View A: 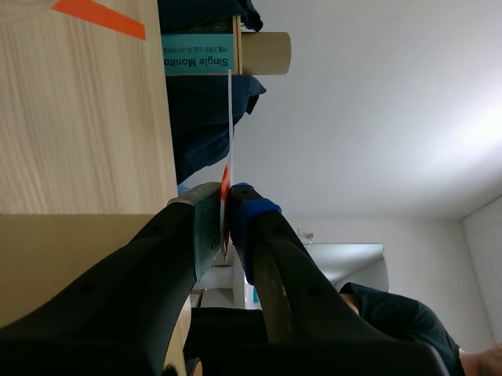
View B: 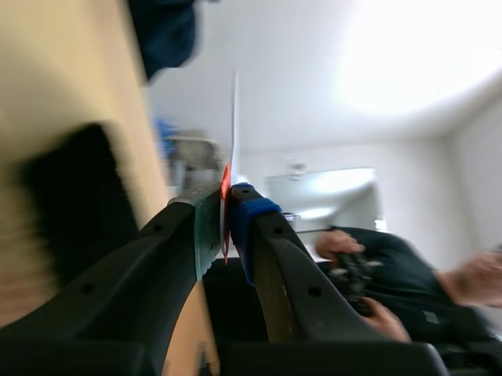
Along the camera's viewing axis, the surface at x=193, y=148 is 2.26 metres out.
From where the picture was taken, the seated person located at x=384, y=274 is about 0.81 metres away.
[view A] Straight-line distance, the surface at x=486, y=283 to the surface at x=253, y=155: 1.85 metres.
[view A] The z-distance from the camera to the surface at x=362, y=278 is 2.70 metres.
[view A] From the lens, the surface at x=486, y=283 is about 2.08 metres away.
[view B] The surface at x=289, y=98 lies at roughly 1.80 metres from the camera.
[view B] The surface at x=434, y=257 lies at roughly 2.23 metres from the camera.
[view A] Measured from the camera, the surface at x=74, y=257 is 0.14 metres away.
